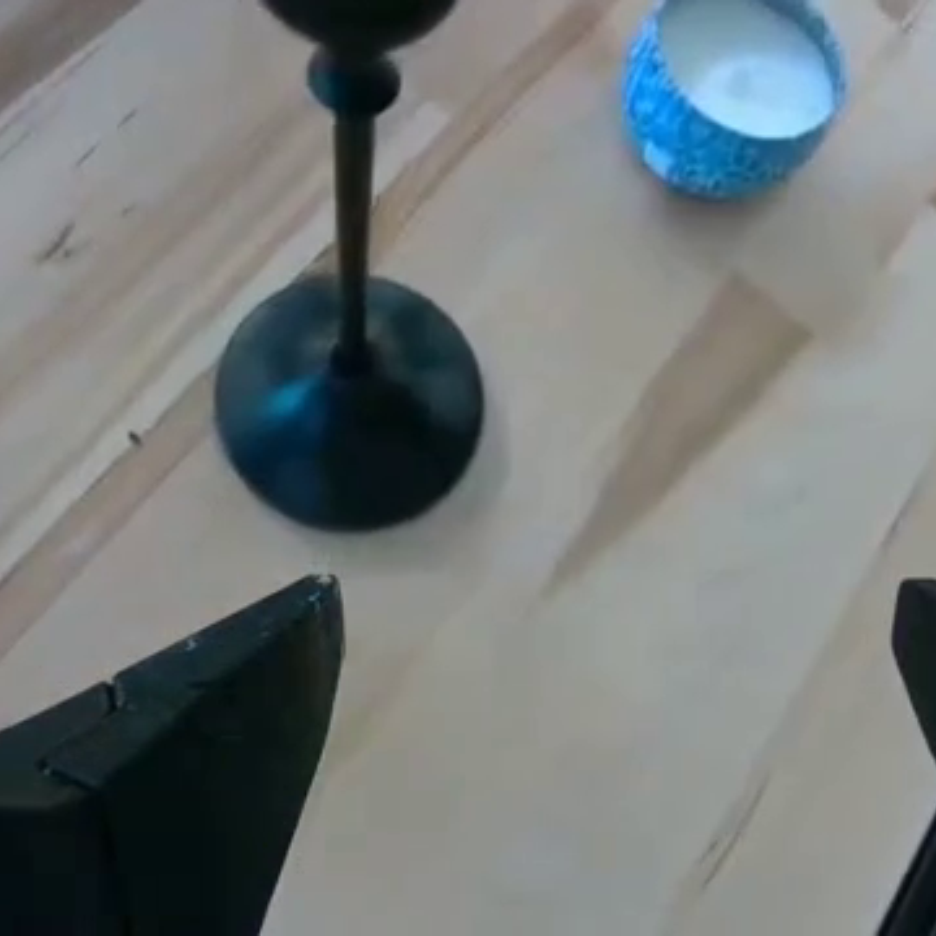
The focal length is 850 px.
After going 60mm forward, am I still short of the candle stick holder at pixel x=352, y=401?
Yes
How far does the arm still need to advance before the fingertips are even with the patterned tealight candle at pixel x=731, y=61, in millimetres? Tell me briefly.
175mm or so.
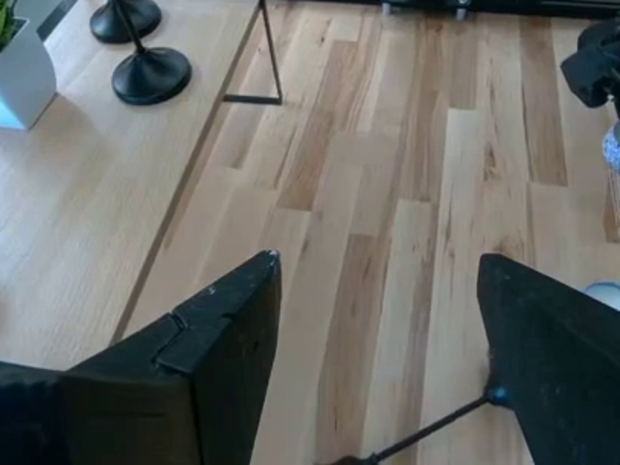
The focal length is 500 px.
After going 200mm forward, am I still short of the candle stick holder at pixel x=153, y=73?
Yes
